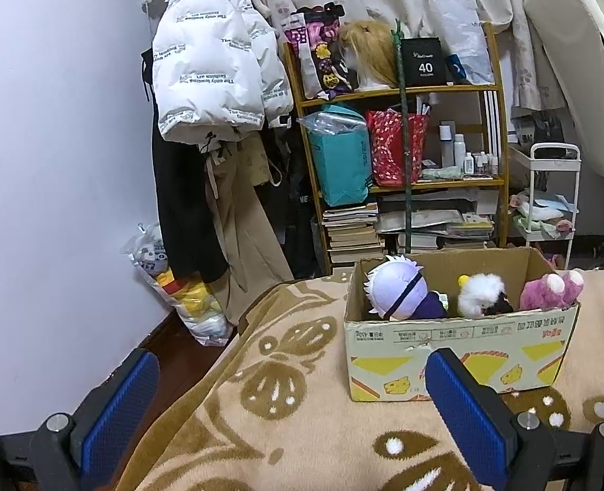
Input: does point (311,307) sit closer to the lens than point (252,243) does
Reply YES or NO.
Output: YES
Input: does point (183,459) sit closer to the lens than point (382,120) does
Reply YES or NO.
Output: YES
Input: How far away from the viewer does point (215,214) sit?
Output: about 1.043 metres
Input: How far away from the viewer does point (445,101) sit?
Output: about 1.137 metres
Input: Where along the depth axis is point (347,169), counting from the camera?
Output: about 1.028 metres
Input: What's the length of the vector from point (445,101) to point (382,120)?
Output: about 0.387 metres
